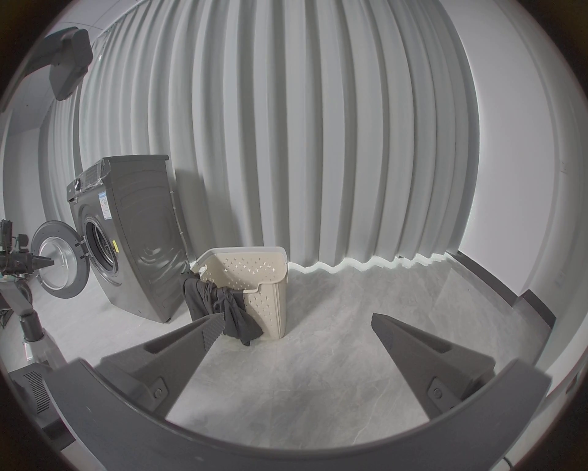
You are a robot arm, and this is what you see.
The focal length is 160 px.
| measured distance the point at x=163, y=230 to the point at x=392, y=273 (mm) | 1484 |
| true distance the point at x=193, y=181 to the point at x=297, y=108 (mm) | 801 |
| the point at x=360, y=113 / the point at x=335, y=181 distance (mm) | 455 |
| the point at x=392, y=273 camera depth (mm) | 1037 |
